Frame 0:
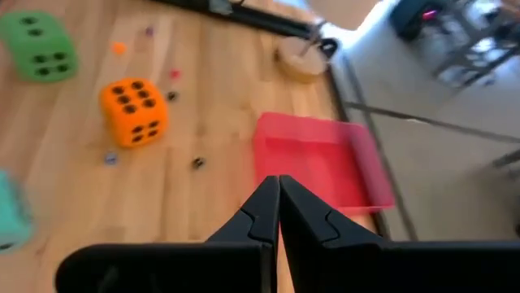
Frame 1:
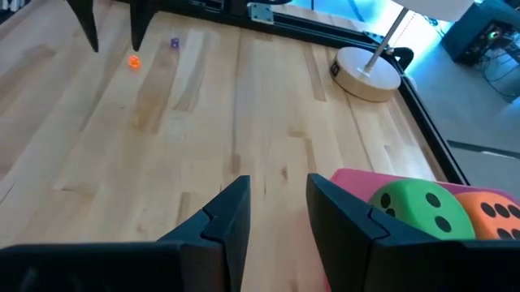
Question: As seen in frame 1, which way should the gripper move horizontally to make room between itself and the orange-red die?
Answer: left

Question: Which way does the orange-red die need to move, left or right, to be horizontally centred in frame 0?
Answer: right

